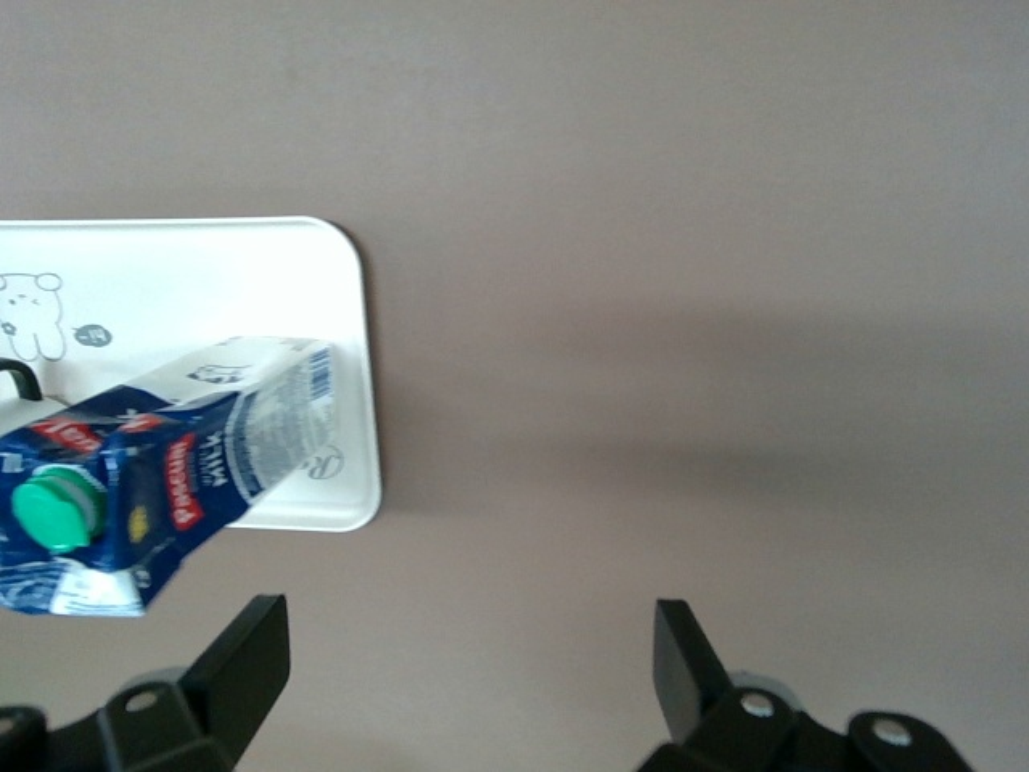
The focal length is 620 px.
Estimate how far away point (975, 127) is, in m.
0.341
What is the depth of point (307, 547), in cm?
46.9
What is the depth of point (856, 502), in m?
0.415
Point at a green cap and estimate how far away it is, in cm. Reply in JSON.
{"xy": [58, 505], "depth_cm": 23.1}
